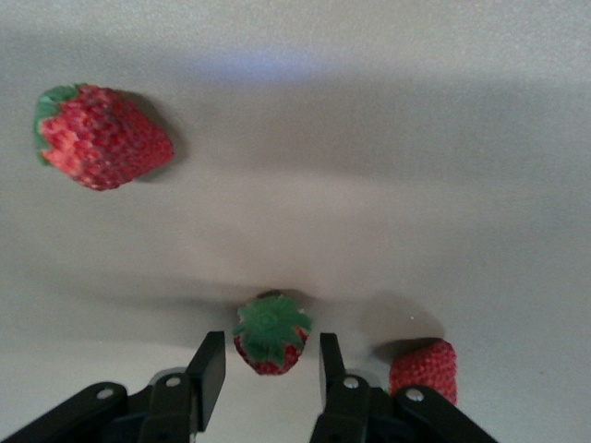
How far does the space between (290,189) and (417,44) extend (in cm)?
6.6

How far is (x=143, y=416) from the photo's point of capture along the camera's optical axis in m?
0.107

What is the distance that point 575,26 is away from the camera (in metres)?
0.114

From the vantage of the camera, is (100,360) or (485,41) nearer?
(485,41)

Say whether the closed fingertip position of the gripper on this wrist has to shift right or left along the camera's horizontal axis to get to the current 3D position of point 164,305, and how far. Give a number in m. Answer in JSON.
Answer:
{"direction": "left", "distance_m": 0.049}

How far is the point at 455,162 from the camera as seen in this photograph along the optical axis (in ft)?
0.437

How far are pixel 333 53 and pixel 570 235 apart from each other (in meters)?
0.122

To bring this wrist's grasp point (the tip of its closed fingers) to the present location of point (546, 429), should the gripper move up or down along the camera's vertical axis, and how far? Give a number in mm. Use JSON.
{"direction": "down", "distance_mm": 56}

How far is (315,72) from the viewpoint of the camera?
120mm

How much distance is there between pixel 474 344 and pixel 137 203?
16.6 centimetres

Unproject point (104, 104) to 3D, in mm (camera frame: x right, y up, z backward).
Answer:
(-58, 35, -106)

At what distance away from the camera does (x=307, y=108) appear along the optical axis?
12.5 cm

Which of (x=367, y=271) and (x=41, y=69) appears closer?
(x=41, y=69)

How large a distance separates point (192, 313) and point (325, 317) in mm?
61

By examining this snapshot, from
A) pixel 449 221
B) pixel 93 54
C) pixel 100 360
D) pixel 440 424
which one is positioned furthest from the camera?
pixel 100 360

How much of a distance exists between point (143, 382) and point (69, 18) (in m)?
0.163

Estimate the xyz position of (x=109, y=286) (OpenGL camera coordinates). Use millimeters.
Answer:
(-83, -28, -156)

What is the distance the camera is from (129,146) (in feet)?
0.363

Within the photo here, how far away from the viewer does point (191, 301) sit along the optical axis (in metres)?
0.160

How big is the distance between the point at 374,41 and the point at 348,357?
0.139m

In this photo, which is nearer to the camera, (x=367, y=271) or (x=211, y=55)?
(x=211, y=55)

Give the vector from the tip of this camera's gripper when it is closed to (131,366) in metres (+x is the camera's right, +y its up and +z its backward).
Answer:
(-0.072, -0.012, -0.013)

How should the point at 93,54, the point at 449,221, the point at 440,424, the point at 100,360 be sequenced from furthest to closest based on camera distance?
1. the point at 100,360
2. the point at 449,221
3. the point at 93,54
4. the point at 440,424

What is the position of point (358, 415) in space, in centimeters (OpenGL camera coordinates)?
(1.7, -5.3, -9.8)

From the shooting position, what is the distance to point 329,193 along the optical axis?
0.454ft

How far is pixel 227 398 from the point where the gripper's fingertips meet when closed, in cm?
4.8

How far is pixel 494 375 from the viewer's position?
7.13 inches
